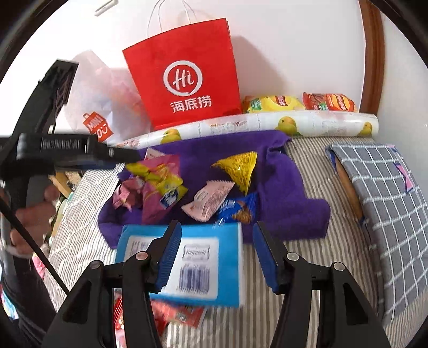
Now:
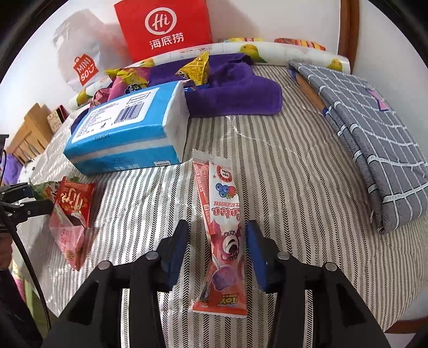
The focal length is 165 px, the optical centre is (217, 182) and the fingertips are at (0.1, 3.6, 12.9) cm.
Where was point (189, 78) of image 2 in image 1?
[232, 180]
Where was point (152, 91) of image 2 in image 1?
[211, 244]
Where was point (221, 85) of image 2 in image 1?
[266, 191]
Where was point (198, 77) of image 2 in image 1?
[242, 182]
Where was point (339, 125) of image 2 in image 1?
[372, 240]
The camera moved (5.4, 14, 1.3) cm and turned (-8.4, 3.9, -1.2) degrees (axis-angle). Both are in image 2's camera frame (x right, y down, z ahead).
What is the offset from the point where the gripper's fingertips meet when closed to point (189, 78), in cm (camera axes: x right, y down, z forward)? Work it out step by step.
Match in image 1: (232, 180)
Lens distortion: too large to triangulate
Estimated depth ≈ 25.8 cm
Right of the camera ≈ -5.2 cm
Down from the camera ≈ -19.3 cm
Offset = (right, down, depth) − fingertips = (-5.2, -19.3, 25.8) − (0.1, 3.6, 12.9) = (-5.3, -22.9, 12.9) cm
Between the fingers? no
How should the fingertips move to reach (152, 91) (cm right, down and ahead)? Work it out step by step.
Match in image 1: (211, 244)
Lens distortion: too large to triangulate
Estimated depth ≈ 15.3 cm
Right of the camera ≈ -7.3 cm
Down from the camera ≈ -10.1 cm
Offset = (right, down, depth) − fingertips = (-7.3, -10.1, 15.3) − (0.1, 3.6, 12.9) = (-7.4, -13.7, 2.4) cm
Between the fingers? no
